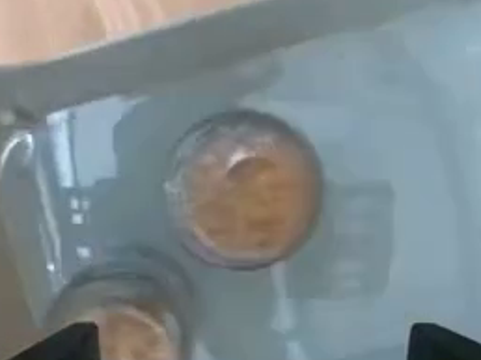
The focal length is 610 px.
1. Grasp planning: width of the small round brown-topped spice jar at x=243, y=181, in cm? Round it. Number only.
4
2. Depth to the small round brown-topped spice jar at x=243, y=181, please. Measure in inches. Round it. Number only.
5
